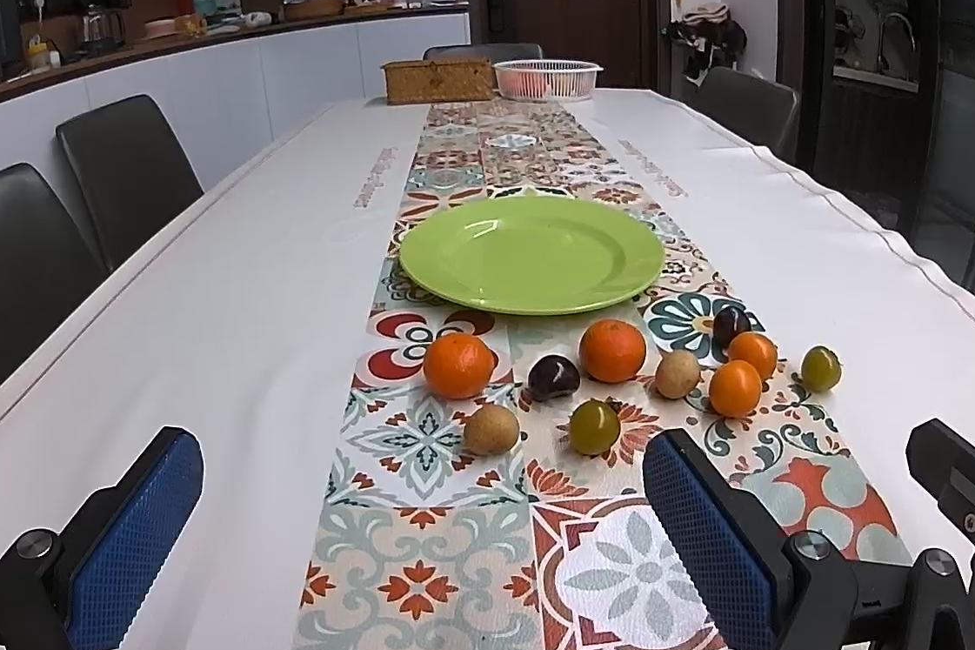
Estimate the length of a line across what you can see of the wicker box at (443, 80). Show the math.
Real size ~ 25.1 cm
Edge pixels: (386, 83), (492, 78)
Apparent size = sqrt((492 - 386)**2 + (83 - 78)**2) = 106 px
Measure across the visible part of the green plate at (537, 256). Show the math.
Real size ~ 21.6 cm
Edge pixels: (400, 254), (664, 254)
Apparent size = 664 - 400 = 264 px
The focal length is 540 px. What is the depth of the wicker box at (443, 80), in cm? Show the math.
Distance from the camera = focal length * real size / apparent size = 540 * 25.1 / 106 = 127.9 cm
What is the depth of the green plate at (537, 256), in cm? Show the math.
Distance from the camera = focal length * real size / apparent size = 540 * 21.6 / 264 = 44.2 cm
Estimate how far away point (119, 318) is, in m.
0.425
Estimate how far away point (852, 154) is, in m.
1.727
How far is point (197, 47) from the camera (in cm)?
153.4
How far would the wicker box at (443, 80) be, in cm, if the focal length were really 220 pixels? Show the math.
Distance from the camera = focal length * real size / apparent size = 220 * 25.1 / 106 = 52.1 cm
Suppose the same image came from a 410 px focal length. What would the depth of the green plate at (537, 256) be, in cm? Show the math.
Distance from the camera = focal length * real size / apparent size = 410 * 21.6 / 264 = 33.5 cm
